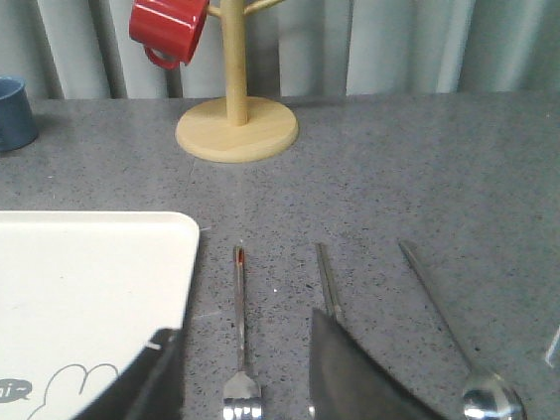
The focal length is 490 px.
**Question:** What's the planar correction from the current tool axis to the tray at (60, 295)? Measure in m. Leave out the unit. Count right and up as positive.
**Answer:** (-0.150, -0.121)

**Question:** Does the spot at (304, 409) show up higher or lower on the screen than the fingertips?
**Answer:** lower

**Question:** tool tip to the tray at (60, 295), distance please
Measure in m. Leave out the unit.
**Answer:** 0.320

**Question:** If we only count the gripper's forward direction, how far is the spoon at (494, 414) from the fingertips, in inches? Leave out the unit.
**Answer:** 5.8

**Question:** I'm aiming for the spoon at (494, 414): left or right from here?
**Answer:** right

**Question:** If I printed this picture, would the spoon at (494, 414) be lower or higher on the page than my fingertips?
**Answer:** lower

